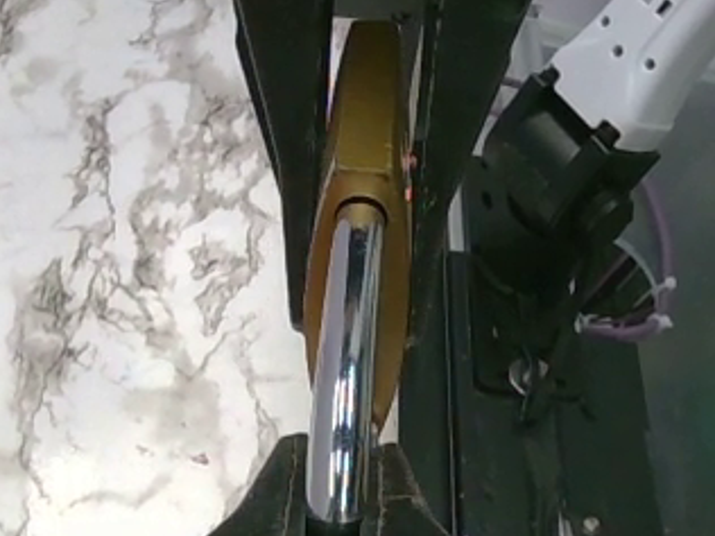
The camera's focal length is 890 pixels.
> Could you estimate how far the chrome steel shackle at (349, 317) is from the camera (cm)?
12.2
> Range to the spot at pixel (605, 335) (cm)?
58.1
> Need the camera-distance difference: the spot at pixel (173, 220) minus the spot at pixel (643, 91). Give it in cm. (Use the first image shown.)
11.6
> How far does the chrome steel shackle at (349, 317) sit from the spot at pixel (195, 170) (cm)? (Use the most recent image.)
49.1
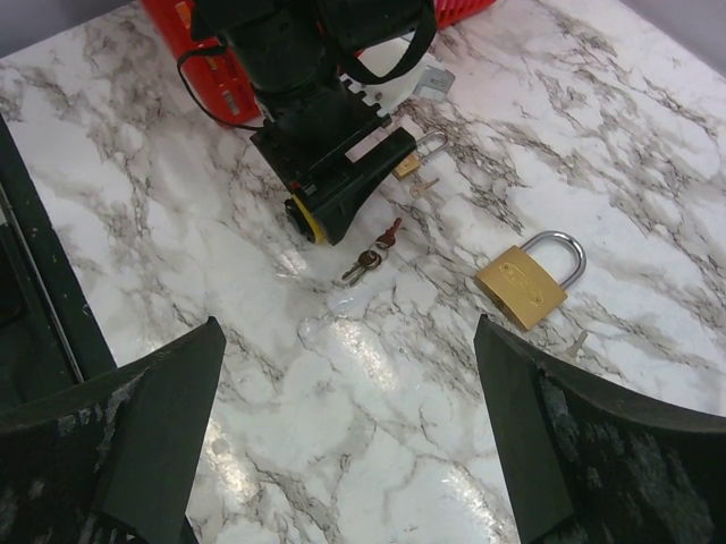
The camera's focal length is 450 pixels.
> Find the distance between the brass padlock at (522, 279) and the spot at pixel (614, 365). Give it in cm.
10.6
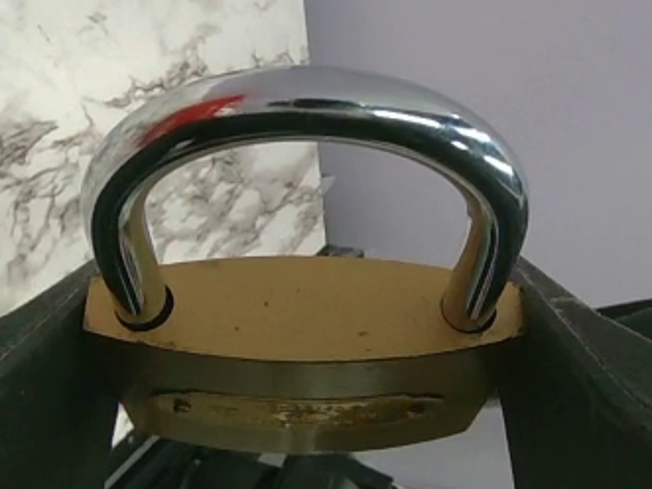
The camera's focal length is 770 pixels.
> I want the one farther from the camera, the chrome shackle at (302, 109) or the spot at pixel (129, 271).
spot at pixel (129, 271)
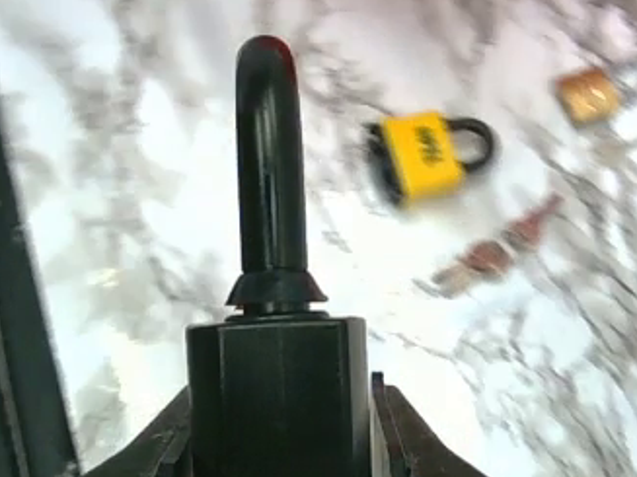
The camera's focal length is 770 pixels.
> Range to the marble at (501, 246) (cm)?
41.5
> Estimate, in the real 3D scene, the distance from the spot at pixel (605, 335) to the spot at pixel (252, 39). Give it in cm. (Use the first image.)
46.0
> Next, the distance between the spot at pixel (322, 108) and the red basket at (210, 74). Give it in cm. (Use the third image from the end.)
17.2
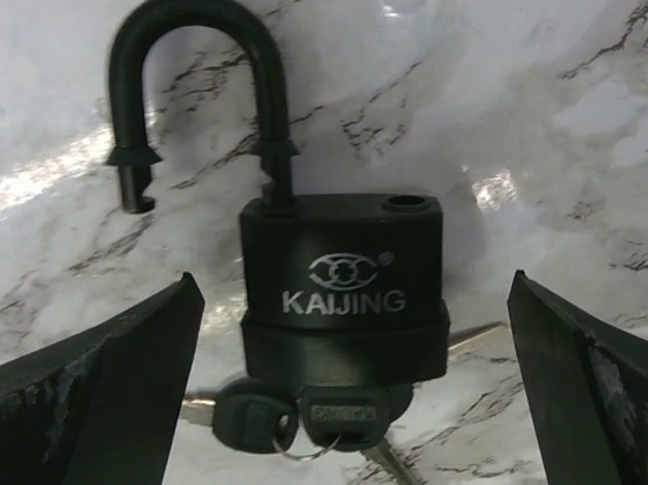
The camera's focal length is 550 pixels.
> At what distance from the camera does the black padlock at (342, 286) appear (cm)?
13.9
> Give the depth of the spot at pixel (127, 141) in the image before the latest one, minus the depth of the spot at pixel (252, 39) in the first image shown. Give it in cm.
29.9
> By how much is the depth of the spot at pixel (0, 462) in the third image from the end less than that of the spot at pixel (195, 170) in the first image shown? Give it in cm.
50.8
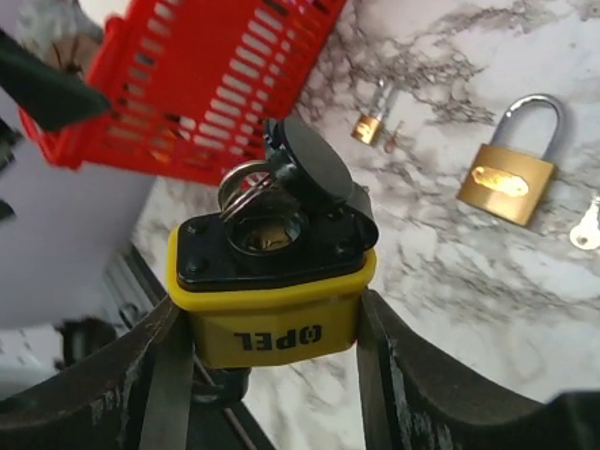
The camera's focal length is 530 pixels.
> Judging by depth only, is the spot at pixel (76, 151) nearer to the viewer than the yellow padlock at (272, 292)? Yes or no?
no
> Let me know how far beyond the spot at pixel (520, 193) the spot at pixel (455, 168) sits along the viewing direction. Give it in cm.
6.7
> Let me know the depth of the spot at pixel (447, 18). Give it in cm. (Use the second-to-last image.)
13.7
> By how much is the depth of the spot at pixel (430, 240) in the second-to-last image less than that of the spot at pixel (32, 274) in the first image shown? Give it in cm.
38.0
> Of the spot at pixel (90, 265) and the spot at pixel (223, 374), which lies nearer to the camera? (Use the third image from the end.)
spot at pixel (223, 374)
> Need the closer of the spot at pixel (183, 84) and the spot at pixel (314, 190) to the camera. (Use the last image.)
spot at pixel (314, 190)
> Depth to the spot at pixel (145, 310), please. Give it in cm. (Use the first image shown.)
51.8
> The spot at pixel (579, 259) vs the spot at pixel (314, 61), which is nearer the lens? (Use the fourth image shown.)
spot at pixel (579, 259)
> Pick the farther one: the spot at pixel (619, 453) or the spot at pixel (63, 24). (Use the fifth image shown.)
spot at pixel (63, 24)
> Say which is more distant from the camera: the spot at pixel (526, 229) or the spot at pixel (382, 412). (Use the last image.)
spot at pixel (526, 229)
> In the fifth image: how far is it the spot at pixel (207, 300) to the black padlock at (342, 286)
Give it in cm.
5.1
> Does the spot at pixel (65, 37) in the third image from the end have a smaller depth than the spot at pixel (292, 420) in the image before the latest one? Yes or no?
no
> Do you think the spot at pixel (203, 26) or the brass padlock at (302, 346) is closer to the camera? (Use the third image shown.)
brass padlock at (302, 346)
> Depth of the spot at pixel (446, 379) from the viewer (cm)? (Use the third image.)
11.5
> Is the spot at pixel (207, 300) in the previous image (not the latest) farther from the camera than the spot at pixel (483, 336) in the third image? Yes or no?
yes
